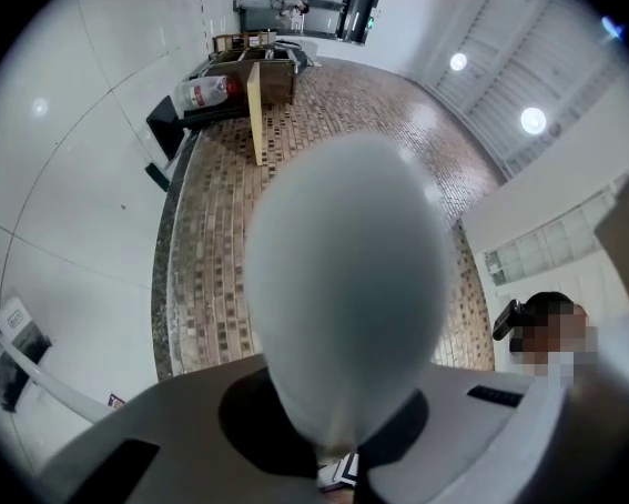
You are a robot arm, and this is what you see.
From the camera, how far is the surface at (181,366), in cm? 64.5 centimeters
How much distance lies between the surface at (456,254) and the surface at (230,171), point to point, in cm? 191.6 centimeters
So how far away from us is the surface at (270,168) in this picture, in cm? 117.8 centimeters
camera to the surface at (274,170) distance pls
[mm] 1175 millimeters
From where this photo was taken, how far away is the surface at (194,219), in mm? 950 millimeters
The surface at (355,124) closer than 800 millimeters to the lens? no
